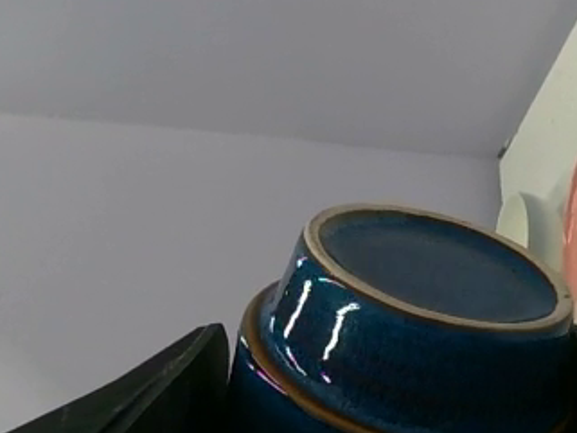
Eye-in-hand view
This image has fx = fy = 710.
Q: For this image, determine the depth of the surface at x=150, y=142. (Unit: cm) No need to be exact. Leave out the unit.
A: 109
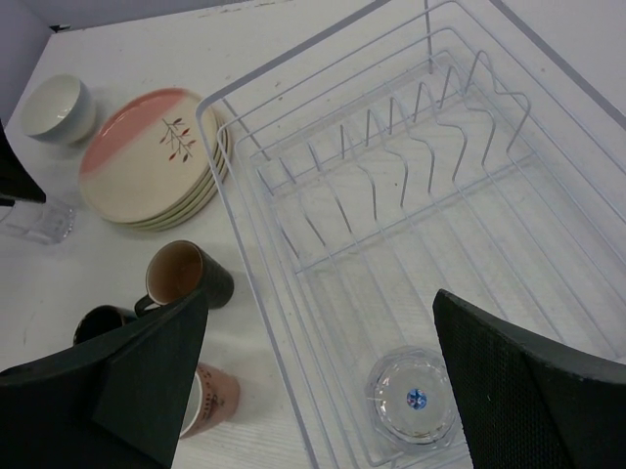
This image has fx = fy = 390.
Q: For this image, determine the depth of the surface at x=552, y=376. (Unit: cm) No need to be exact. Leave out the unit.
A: 7
